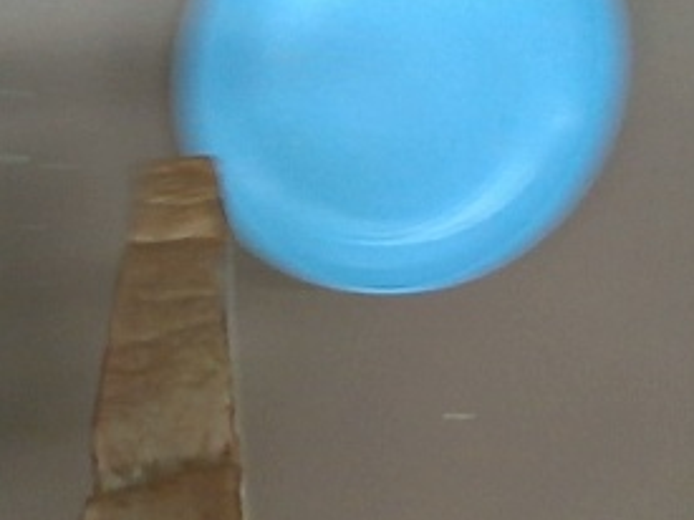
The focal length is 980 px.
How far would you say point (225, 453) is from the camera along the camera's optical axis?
4.63 inches

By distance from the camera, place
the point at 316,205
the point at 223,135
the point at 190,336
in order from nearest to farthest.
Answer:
1. the point at 190,336
2. the point at 223,135
3. the point at 316,205

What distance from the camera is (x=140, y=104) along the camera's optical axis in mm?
436

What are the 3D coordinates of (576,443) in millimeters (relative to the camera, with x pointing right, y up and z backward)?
(127, -102, -563)

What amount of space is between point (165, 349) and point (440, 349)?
39.6 cm

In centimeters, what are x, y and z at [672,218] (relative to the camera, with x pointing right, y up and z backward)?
(16.8, 2.2, -52.8)

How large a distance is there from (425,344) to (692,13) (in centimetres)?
20.8

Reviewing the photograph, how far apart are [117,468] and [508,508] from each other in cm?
48.2

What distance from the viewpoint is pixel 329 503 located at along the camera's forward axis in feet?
1.758

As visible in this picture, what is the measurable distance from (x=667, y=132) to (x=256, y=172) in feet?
0.699

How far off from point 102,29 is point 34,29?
2.9cm

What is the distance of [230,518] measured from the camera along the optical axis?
0.368ft

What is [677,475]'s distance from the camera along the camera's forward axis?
0.589m

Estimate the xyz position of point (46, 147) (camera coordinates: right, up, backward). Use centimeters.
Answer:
(-13.6, 5.1, -43.1)

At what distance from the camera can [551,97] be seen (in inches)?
18.66

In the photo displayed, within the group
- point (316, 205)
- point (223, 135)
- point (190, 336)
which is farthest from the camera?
point (316, 205)

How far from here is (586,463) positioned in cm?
56.9

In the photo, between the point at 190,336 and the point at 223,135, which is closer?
the point at 190,336

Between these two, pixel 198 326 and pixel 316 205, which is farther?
pixel 316 205

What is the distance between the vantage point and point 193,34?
1.355 ft

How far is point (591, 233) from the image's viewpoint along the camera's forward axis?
1.703ft

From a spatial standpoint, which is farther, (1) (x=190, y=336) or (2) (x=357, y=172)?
(2) (x=357, y=172)

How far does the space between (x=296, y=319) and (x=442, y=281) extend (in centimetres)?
7.5
